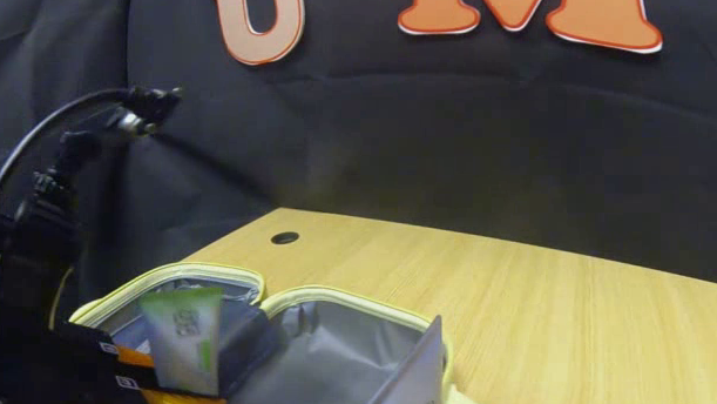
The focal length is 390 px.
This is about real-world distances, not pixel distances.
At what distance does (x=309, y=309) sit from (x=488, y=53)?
0.45 meters

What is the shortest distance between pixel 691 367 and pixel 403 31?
2.104 ft

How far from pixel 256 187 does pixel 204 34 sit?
43.8 cm

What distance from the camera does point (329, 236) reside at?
0.69 m

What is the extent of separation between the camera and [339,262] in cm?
59.4

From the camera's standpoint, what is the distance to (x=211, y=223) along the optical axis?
2.976 ft

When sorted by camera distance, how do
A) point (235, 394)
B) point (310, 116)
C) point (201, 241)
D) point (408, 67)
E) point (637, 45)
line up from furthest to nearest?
1. point (201, 241)
2. point (310, 116)
3. point (408, 67)
4. point (637, 45)
5. point (235, 394)

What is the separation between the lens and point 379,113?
0.61 m

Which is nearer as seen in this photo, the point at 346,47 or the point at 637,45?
the point at 637,45

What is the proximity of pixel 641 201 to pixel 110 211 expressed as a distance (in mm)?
1036

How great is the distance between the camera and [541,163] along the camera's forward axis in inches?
20.07

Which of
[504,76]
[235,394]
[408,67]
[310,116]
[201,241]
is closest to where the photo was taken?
[235,394]

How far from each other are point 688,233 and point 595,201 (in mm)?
165

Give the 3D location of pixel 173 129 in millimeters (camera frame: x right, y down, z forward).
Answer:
(-475, -237, 879)

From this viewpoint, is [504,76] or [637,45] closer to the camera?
[637,45]

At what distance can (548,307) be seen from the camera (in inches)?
16.53

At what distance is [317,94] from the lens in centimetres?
65.3

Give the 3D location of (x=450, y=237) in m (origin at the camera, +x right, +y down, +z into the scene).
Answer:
(0.158, 0.068, 0.638)

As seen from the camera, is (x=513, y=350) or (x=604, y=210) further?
(x=604, y=210)

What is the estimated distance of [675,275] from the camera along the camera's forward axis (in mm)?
439

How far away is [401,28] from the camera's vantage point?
0.52m

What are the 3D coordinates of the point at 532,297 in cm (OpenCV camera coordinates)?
(23.0, 13.6, 44.4)

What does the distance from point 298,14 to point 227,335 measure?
0.58 m
